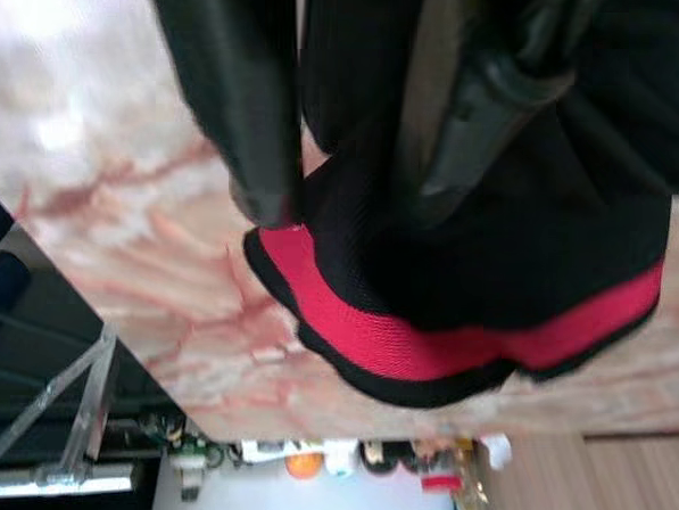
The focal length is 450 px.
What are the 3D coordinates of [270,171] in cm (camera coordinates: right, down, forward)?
(-1.1, -1.3, 6.9)

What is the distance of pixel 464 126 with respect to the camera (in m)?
0.06

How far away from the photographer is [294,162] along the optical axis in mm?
71

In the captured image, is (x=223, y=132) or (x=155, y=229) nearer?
(x=223, y=132)

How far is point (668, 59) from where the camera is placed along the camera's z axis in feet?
0.39

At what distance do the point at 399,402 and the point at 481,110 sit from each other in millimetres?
71

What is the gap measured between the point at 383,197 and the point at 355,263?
0.01 m

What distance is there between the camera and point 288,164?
0.07 m

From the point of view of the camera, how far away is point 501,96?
0.06 m

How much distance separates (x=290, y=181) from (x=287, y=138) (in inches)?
0.40

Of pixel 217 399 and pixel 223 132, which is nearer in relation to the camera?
pixel 223 132

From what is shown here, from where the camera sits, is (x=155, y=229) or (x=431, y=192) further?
(x=155, y=229)

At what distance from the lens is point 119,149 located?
238 mm

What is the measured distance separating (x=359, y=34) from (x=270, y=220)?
6.8cm

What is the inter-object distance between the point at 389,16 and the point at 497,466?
3.590 feet

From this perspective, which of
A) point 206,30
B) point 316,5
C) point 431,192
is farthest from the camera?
point 316,5

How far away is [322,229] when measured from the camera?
89 mm

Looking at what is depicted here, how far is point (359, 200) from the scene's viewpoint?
3.51 inches

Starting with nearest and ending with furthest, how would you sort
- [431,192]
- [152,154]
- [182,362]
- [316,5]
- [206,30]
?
[206,30], [431,192], [316,5], [152,154], [182,362]

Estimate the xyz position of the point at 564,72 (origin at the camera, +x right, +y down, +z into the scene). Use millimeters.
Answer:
(32, -26, 63)

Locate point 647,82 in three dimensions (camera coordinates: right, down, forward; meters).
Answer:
(0.085, -0.047, 0.122)

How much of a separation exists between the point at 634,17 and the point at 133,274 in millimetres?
325

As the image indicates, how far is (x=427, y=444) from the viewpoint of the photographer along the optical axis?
44.76 inches
